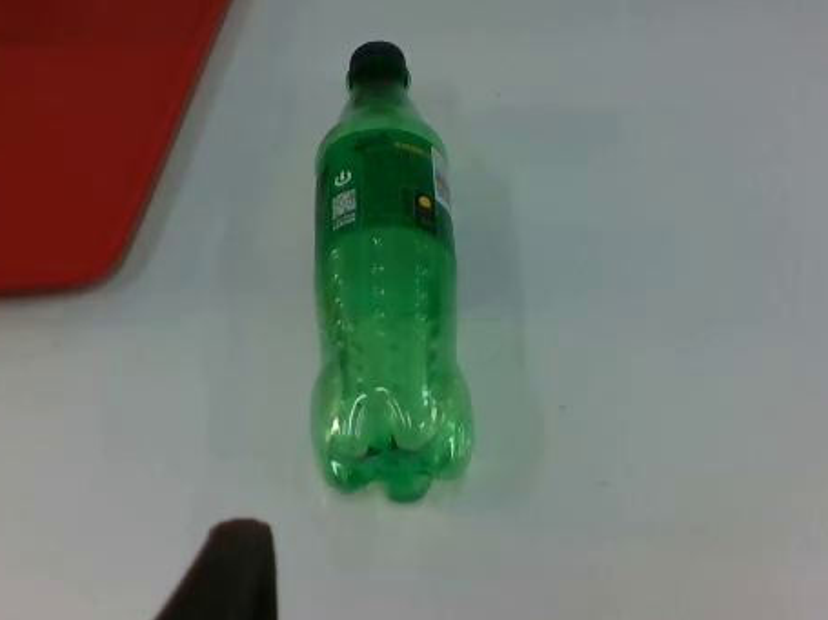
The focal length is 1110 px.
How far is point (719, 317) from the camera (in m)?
0.483
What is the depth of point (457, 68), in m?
0.603
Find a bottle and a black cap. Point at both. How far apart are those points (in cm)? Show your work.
Bottle: at (392, 406), depth ~ 41.8 cm
Black cap: at (375, 60), depth ~ 54.8 cm
Offset across the image ~ 15.8 cm
Depth offset = 54.8 - 41.8 = 13.0 cm
Total distance = sqrt(offset across the image**2 + depth offset**2) = sqrt(15.8**2 + 13.0**2) = 20.5 cm
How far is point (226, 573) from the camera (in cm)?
10.1
